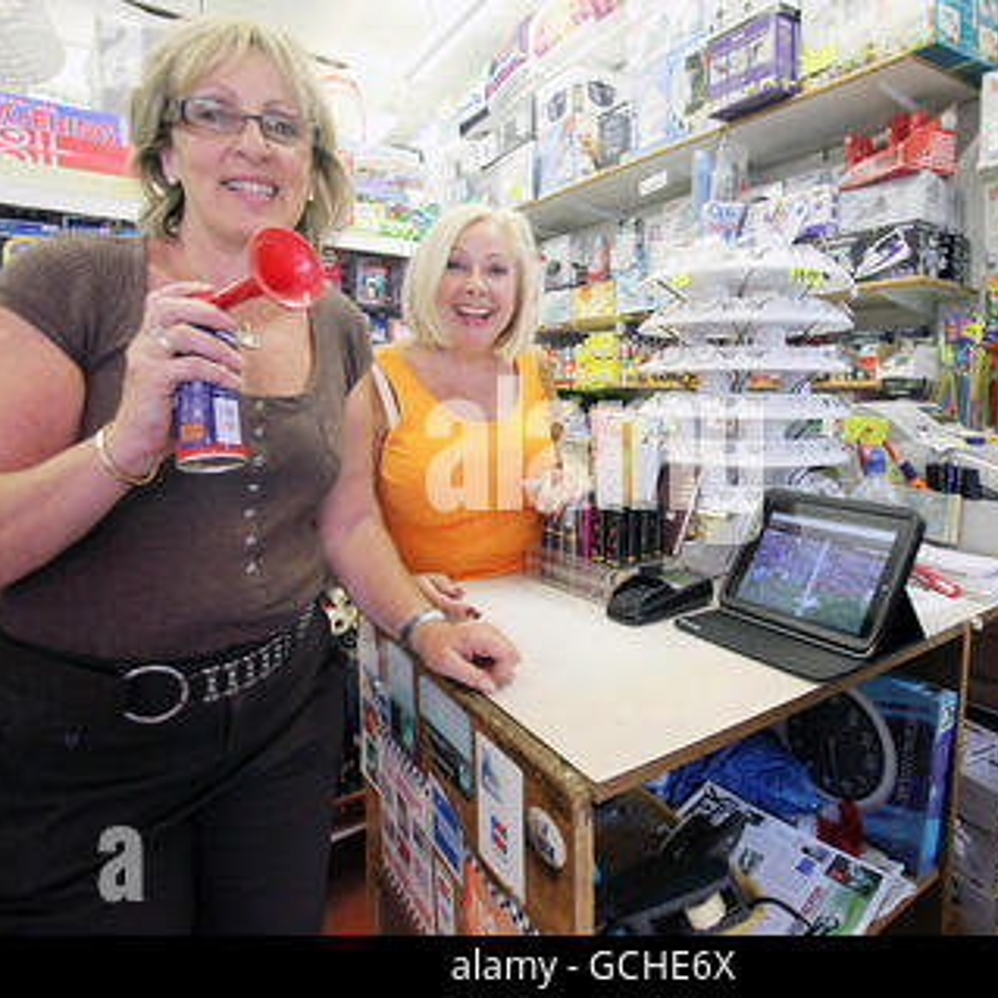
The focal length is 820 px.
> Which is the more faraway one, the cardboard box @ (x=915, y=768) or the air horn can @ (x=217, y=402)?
the cardboard box
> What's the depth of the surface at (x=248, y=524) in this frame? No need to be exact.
around 0.84 m
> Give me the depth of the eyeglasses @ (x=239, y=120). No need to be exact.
around 0.83 m
